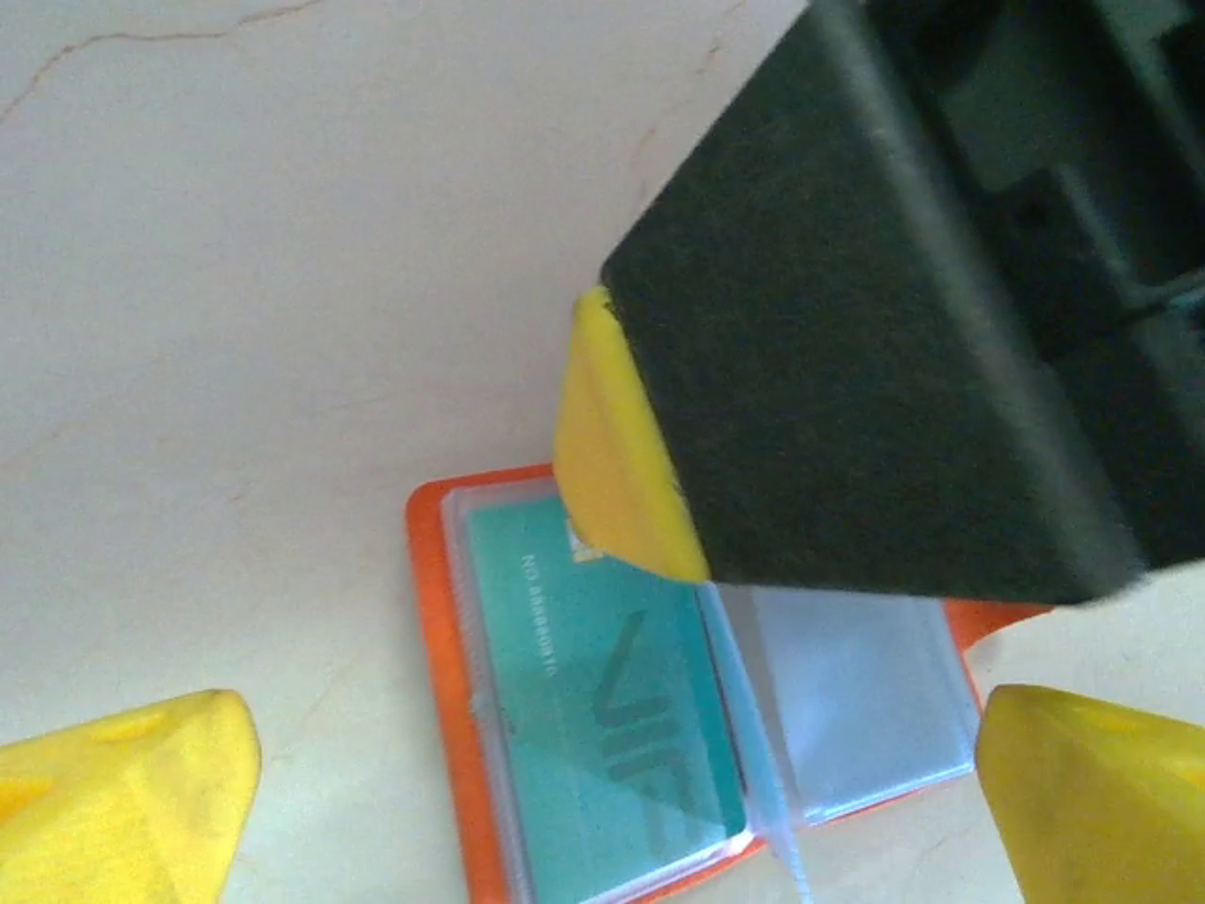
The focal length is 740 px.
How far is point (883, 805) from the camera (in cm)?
19.4
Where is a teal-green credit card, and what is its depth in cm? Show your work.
Location: (622, 763)
Edge pixels: (499, 712), (711, 670)
Span in the image = √((711 - 499)² + (712 - 670)²) = 216 px
Real span ≈ 5.1 cm
Distance = focal length × real span / span in the image = 740 × 5.1 / 216 = 17.5 cm
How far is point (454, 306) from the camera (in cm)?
20.0
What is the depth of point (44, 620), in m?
0.159
